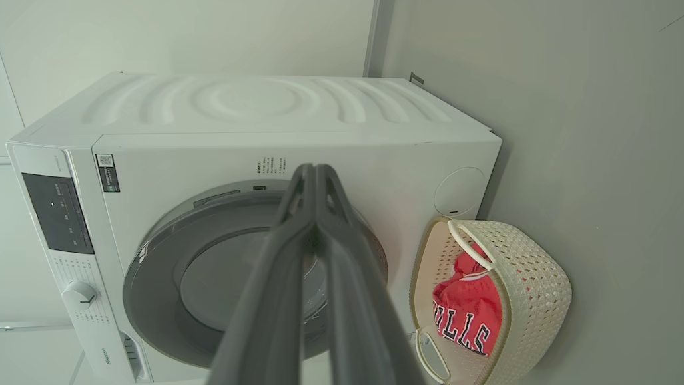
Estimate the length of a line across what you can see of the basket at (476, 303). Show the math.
Real size ≈ 25.9 cm
Edge pixels: (410, 298), (566, 310)
Size in pixels = √((566 - 410)² + (310 - 298)²) = 156 px
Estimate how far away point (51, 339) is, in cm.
135.1
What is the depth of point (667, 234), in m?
0.341
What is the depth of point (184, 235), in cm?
53.5
